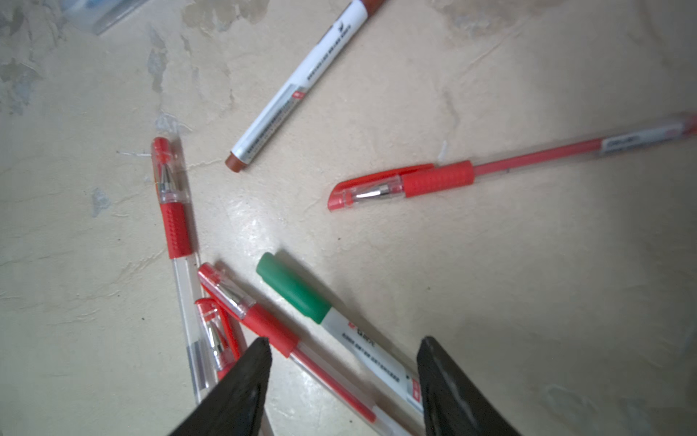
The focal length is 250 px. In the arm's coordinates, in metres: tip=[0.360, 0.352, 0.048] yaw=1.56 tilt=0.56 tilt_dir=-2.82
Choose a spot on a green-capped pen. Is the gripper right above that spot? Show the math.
Green-capped pen: pixel (362, 349)
Going straight down, the gripper lands at: (356, 329)
Error right in the image ~ 0.003 m
Error up in the image ~ -0.009 m
Image right, in the arm's axes = (cos(yaw), sin(yaw)) = (cos(1.56), sin(1.56)) = (0.011, 1.000)
Image up, in the arm's axes = (-sin(yaw), cos(yaw)) = (-1.000, 0.011)
Move = error right * image right + error up * image up = 0.003 * (0.011, 1.000) + (-0.009) * (-1.000, 0.011) = (0.009, 0.003) m
Goal = tip + move = (0.360, 0.352) + (0.009, 0.003) = (0.369, 0.355) m
Distance to move = sqrt(0.009**2 + 0.003**2) = 0.009 m
Lined up (within 0.02 m)? 0.009 < 0.02, so yes
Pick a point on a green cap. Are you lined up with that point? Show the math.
Green cap: pixel (292, 293)
Going straight down, the gripper lands at: (356, 329)
Error right in the image ~ -0.031 m
Error up in the image ~ 0.017 m
Image right, in the arm's axes = (cos(yaw), sin(yaw)) = (cos(1.56), sin(1.56)) = (0.011, 1.000)
Image up, in the arm's axes = (-sin(yaw), cos(yaw)) = (-1.000, 0.011)
Move = error right * image right + error up * image up = -0.031 * (0.011, 1.000) + 0.017 * (-1.000, 0.011) = (-0.017, -0.031) m
Goal = tip + move = (0.360, 0.352) + (-0.017, -0.031) = (0.343, 0.321) m
Distance to move = sqrt((-0.017)**2 + (-0.031)**2) = 0.035 m
Lined up (within 0.02 m)? 0.035 >= 0.02, so no
